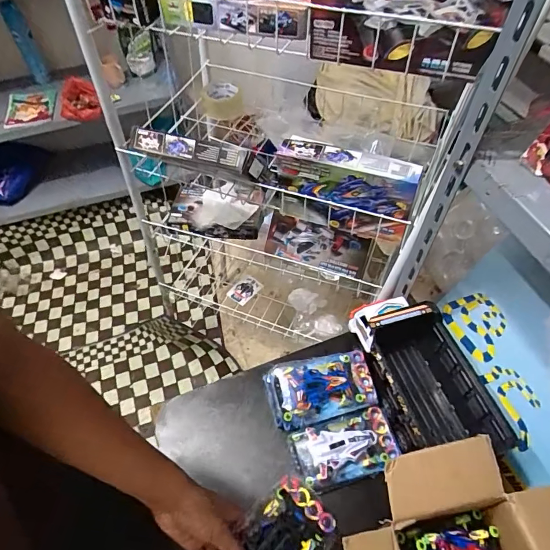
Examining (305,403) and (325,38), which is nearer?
(325,38)

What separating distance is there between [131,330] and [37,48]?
1309mm

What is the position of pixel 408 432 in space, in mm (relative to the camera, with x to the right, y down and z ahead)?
(219, 259, 671)

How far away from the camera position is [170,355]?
163.0 cm

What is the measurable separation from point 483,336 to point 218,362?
1024mm

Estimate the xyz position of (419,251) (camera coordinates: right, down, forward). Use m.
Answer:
(0.239, -0.038, 0.683)

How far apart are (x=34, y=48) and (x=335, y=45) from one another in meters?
1.776

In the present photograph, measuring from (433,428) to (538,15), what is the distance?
1.835ft

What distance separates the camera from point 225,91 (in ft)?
3.466

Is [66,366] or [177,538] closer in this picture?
[66,366]

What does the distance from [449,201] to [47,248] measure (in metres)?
1.898

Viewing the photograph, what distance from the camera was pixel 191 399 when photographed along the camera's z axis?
755 mm

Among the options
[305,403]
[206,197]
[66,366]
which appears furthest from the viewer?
[206,197]

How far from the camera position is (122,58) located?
1630mm

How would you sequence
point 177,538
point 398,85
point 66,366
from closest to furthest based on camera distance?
point 66,366 < point 177,538 < point 398,85

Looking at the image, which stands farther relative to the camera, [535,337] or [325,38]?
[535,337]

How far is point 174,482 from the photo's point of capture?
18.40 inches

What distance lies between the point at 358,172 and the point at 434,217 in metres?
0.138

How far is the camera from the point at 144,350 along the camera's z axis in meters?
1.660

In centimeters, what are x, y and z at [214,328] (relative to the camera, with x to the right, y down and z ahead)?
(-24.8, 22.0, 168.9)

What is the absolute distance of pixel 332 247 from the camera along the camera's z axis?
933 mm

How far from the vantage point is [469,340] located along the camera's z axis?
764 millimetres

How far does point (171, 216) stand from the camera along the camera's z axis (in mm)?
1055
